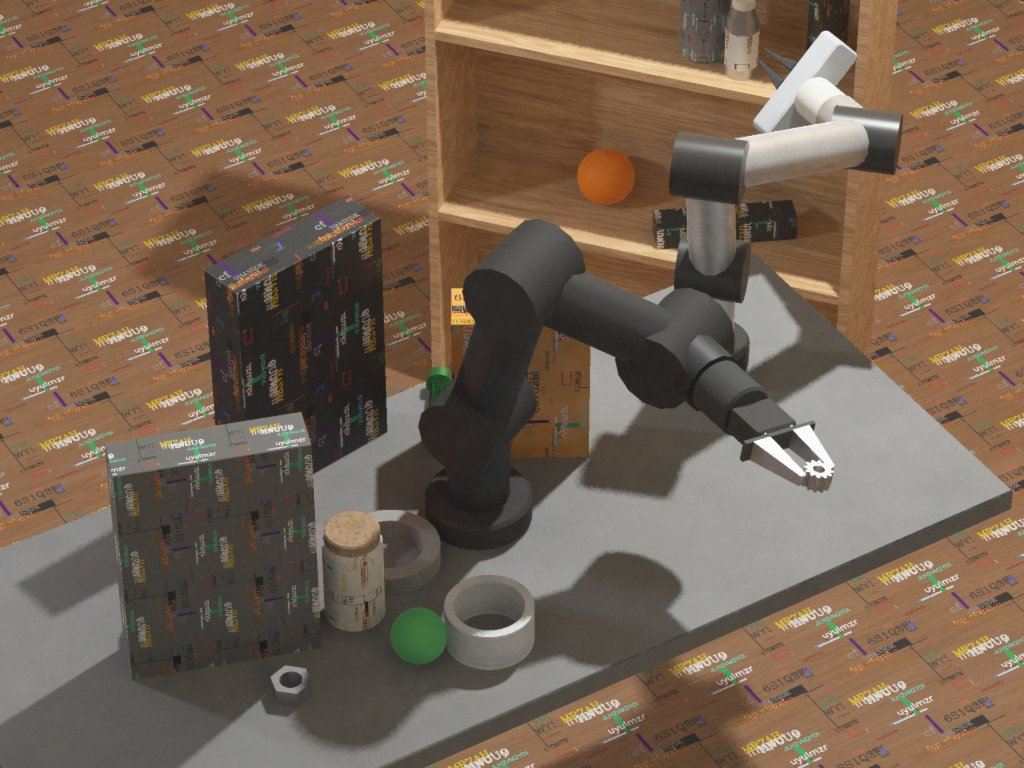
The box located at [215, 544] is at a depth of 3.73 m.
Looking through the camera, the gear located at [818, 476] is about 3.68 m away.
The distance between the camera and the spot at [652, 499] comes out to 4.04 m.
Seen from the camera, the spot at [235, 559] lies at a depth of 3.75 m.
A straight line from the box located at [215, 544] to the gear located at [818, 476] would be 0.62 m long.
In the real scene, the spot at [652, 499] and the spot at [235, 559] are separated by 0.53 m, point to point.
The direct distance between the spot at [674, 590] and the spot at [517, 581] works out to 0.18 m.
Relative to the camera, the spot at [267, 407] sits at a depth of 3.96 m.
